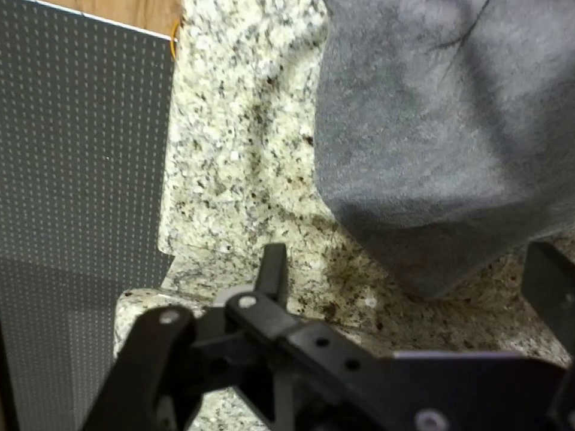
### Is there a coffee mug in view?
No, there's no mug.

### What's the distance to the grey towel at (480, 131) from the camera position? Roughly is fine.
Roughly 38 cm.

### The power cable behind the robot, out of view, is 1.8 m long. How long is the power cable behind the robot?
The power cable is 1.8 m long.

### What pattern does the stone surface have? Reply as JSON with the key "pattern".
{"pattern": "speckled"}

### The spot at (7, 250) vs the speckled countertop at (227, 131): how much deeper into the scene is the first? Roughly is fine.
Approximately 132 cm.

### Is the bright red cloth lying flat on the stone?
The cloth on the stone is grey, not bright red.

